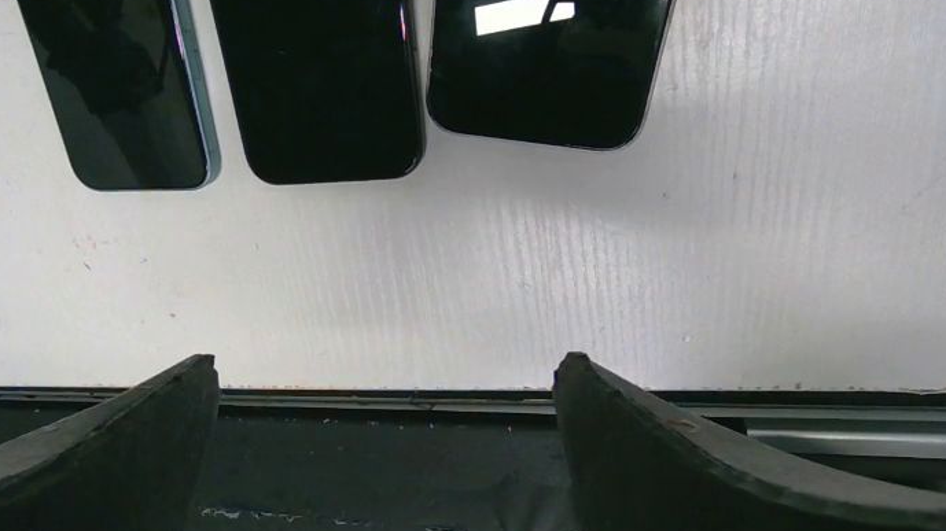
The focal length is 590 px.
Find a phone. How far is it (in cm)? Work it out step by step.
Position in the image: (548, 22)
Edges: (432, 36), (658, 55)
Apparent size = sqrt((658 - 432)^2 + (55 - 36)^2) = 227 px
Real size ≈ 7.0 cm
Distance = focal length * real size / apparent size = 590 * 7.0 / 227 = 18.2 cm
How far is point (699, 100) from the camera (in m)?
0.18
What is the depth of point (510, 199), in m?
0.21
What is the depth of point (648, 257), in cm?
21.0
